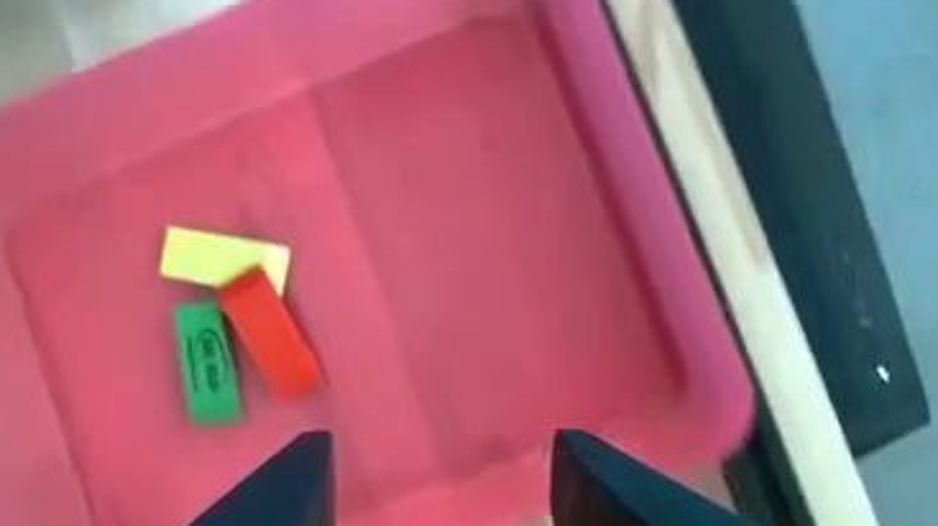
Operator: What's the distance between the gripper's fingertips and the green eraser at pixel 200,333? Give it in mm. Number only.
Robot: 229
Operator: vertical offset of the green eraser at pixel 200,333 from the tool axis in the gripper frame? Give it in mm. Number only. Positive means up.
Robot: -61
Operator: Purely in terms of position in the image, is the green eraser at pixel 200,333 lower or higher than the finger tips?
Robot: higher
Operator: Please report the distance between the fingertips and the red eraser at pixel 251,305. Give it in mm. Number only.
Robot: 215
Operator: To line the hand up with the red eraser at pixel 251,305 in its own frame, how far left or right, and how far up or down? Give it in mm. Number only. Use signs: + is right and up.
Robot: -58, -48
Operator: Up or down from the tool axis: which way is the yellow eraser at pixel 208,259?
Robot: down
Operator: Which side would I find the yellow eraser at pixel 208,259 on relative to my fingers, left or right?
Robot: left
